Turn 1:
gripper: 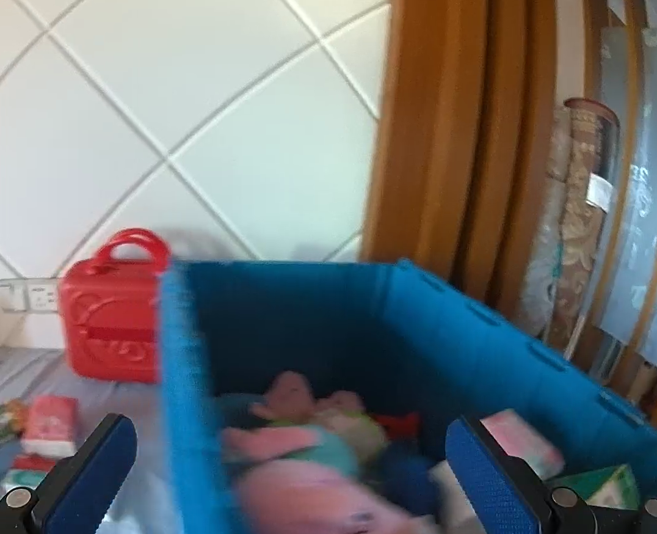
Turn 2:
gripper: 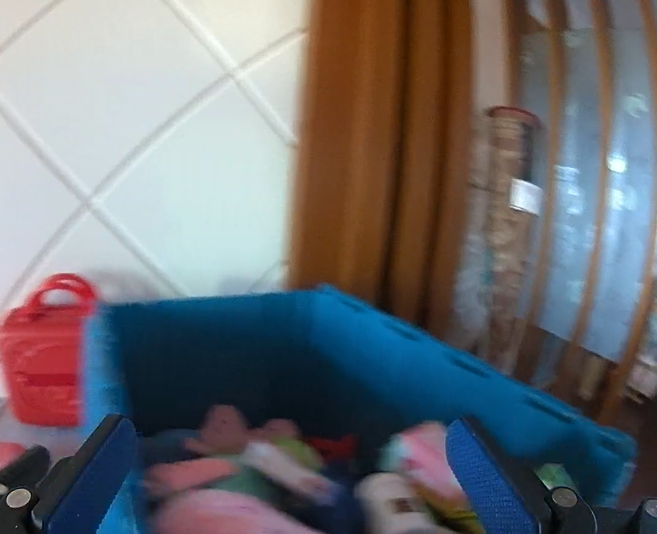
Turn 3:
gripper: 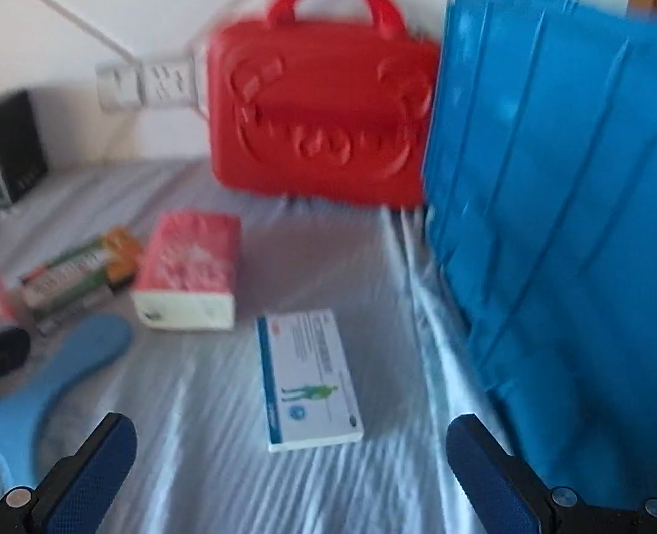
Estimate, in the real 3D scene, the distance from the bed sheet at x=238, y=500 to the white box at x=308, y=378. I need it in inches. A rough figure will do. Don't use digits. Four inches.
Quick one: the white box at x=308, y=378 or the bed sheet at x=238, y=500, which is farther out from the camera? The white box.
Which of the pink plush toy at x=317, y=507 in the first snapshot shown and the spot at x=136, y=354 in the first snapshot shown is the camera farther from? The spot at x=136, y=354 in the first snapshot shown.
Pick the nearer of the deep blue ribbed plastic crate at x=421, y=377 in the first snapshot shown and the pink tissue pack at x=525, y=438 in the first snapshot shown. The pink tissue pack.
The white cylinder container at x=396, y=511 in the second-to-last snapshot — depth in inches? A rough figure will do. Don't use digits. Nine inches.
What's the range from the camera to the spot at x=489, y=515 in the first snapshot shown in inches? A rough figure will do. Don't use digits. Three inches.
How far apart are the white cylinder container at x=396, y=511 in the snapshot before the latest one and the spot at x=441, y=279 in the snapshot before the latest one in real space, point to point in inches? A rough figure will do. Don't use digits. Thirty-one inches.
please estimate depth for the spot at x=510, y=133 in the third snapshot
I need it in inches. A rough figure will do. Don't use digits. Seven inches.
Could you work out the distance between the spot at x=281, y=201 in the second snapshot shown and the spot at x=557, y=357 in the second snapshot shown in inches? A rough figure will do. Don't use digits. Forty-four inches.
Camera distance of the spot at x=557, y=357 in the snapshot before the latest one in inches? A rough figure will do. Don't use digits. Forty-seven inches.
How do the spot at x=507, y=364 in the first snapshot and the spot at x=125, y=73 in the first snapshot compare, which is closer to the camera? The spot at x=507, y=364 in the first snapshot.
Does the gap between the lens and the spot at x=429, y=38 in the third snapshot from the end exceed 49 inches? No.
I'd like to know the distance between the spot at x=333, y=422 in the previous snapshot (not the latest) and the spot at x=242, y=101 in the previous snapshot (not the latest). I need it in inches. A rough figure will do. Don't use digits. Twenty-seven inches.
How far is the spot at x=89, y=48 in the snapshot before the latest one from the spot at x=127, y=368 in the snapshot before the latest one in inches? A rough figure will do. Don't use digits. Twenty-six inches.
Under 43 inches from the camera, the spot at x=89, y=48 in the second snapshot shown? Yes.
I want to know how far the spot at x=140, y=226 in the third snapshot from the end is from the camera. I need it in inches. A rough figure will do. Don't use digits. Twenty-eight inches.
